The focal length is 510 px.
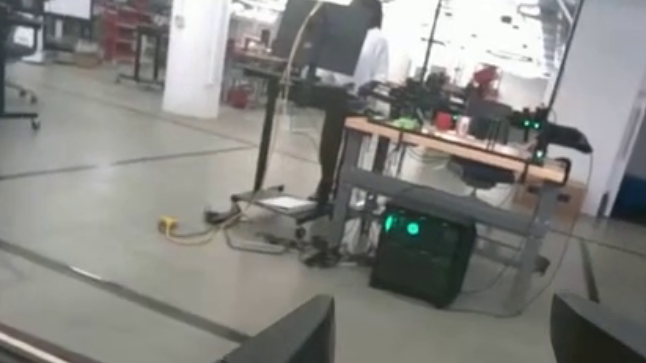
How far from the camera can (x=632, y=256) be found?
161.78 inches

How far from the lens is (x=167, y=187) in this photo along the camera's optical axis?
147.40 inches

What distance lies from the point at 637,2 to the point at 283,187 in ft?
13.31

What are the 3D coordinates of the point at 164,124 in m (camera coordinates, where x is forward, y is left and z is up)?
(5.549, 1.592, 0.563)

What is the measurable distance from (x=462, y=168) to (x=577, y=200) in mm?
2503

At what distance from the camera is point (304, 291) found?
2.52 meters

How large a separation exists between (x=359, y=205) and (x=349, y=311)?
2.518 feet

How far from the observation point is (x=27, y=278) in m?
2.25

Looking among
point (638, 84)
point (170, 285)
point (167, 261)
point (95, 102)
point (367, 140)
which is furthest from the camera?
point (95, 102)

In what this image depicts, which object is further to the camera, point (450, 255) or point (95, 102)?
point (95, 102)

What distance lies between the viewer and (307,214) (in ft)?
10.74

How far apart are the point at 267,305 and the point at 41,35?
4.30 metres

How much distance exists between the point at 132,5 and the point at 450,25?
3.54m

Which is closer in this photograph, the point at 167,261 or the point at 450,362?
the point at 450,362

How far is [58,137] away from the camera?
447.2 cm

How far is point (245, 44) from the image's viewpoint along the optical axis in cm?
563.1

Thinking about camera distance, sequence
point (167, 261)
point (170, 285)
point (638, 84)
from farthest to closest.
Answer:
1. point (638, 84)
2. point (167, 261)
3. point (170, 285)

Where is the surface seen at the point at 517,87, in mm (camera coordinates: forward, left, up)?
(3496, -1374, 666)

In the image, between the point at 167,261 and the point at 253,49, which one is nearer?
the point at 167,261

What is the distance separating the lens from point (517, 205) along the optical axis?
2.87 meters

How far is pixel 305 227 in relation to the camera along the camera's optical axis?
10.840 feet

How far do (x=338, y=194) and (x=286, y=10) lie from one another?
1228mm

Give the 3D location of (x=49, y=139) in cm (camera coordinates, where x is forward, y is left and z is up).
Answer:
(437.4, 212.6, 31.9)
